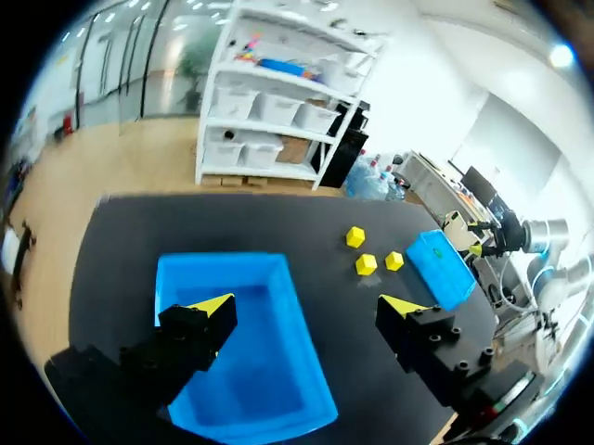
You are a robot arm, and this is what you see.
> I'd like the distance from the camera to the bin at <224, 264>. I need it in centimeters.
Roughly 23.2 cm from the viewpoint.
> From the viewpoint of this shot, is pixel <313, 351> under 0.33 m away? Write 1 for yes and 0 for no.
1
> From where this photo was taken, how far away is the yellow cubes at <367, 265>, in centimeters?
Somewhere near 37.2 cm.
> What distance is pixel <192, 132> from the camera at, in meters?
Its depth is about 1.944 m.
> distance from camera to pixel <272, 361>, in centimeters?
Close to 22.0 cm.
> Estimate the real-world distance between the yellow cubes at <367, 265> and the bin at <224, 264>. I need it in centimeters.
About 26.8 cm.
